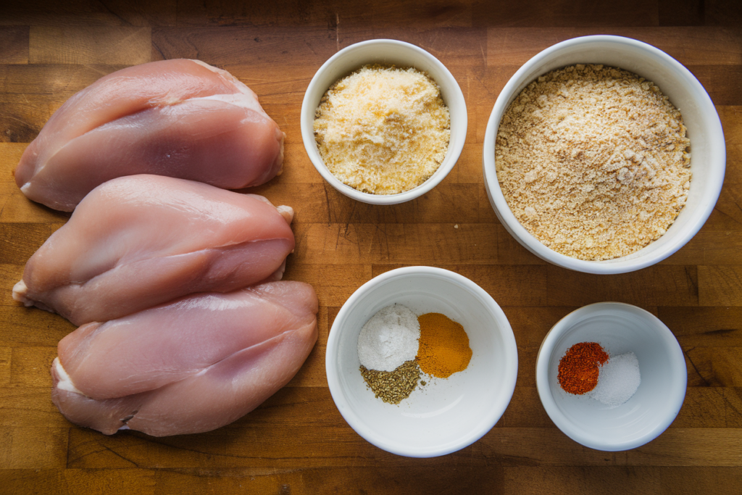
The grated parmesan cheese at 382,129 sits 12 in from the camera.
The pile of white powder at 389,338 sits 13 in from the camera.
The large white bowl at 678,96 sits 12 in from the camera.
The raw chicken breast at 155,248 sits 12 in from the camera.
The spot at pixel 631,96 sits 12 in from the camera.
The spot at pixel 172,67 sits 13 in from the camera.
